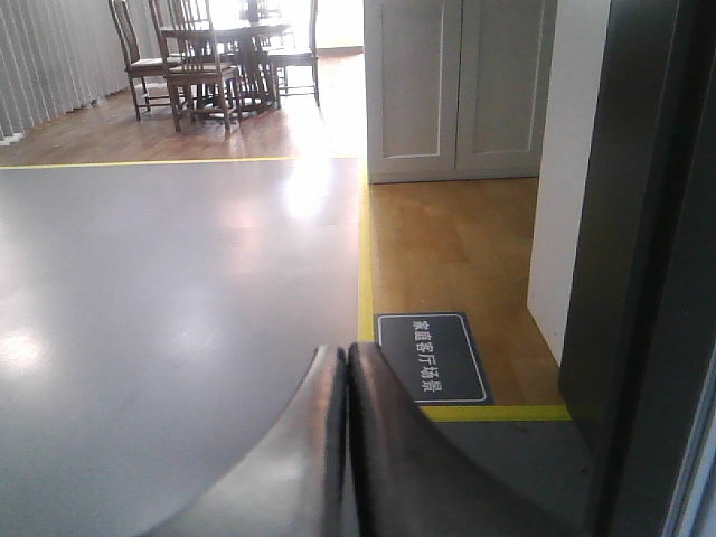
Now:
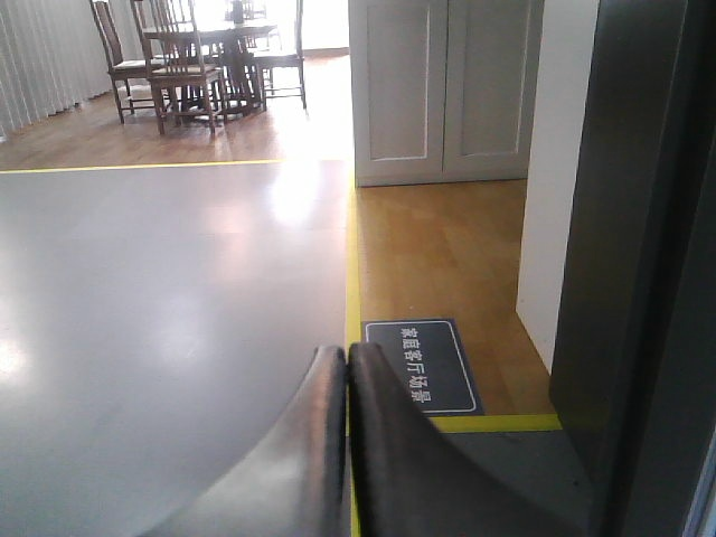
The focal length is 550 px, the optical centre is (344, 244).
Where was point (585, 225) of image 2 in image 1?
[595, 218]
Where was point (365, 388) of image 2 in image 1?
on the gripper
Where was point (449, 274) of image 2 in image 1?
[460, 269]
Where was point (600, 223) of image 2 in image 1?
[609, 216]
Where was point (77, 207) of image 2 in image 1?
[96, 201]
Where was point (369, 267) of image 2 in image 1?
[382, 262]
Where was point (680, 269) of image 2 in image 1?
[674, 237]
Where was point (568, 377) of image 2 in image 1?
[577, 368]
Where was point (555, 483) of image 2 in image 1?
[563, 471]
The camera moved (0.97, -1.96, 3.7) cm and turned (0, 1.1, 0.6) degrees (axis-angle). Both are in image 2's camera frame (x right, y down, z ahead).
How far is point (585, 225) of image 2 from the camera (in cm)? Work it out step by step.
Match in image 1: (595, 218)
Lens distortion: small
Corrected for the turn = (595, 218) rotated by (0, -1.1, -0.6) degrees = (582, 216)
Disparity in y = 216 - 225 = -9 px, too small to triangulate
Depth by eye ~ 112.2 cm
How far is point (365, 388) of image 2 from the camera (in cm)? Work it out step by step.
Match in image 1: it moves with the camera, so can't triangulate
Depth by eye ~ 9.7 cm
